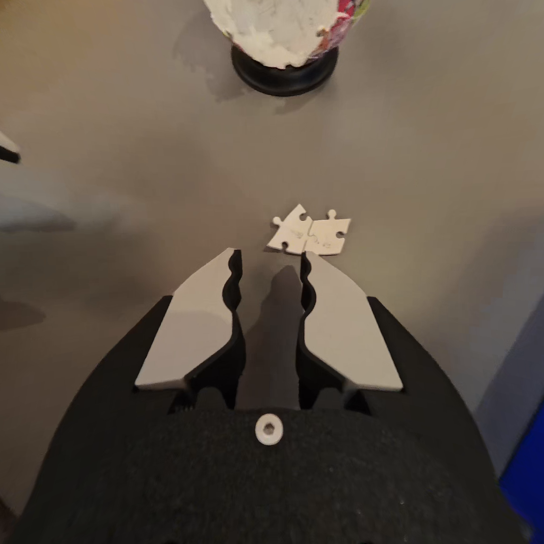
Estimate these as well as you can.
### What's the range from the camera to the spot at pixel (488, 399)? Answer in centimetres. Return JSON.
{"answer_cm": 15}

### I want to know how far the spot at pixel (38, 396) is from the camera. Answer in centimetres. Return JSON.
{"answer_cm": 15}

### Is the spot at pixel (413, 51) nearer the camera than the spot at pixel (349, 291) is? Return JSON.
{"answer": false}

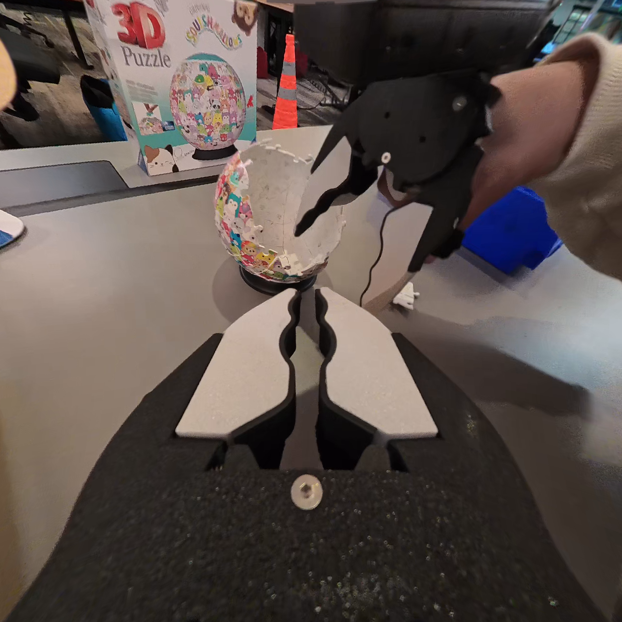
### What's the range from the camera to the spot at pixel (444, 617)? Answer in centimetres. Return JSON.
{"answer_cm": 4}

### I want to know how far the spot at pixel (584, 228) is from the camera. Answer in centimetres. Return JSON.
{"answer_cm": 20}

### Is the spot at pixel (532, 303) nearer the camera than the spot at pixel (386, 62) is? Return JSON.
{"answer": false}

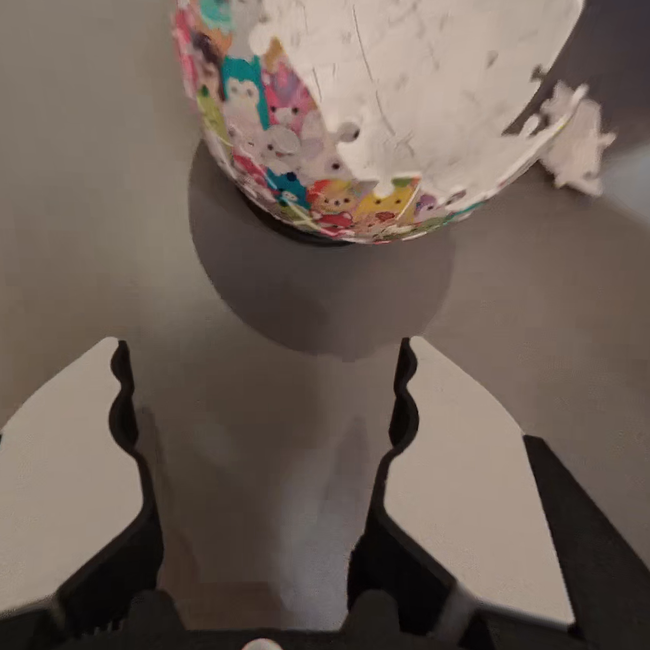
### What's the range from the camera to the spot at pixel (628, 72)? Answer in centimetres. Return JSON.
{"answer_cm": 28}

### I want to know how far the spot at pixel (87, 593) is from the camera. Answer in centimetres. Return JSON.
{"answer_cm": 5}

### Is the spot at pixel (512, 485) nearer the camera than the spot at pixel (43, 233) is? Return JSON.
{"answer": true}

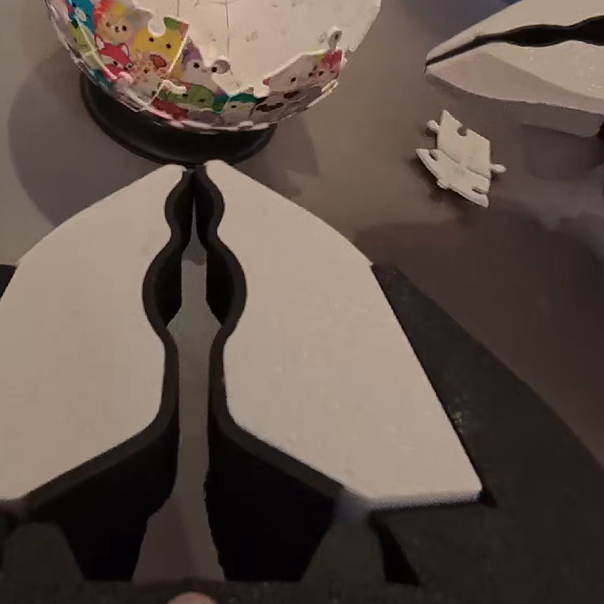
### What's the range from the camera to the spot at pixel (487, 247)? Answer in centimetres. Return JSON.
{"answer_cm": 28}

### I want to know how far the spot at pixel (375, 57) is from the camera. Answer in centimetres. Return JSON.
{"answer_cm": 32}

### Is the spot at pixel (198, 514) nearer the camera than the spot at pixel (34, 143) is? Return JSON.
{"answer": true}

